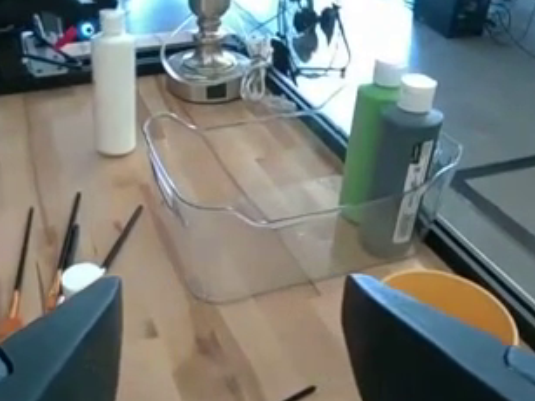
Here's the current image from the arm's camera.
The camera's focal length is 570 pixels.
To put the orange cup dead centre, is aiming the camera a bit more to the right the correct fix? yes
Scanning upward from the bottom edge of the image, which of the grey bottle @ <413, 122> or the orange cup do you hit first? the orange cup
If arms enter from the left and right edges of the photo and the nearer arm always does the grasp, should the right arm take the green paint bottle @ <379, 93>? yes
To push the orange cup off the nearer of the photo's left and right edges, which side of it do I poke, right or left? left
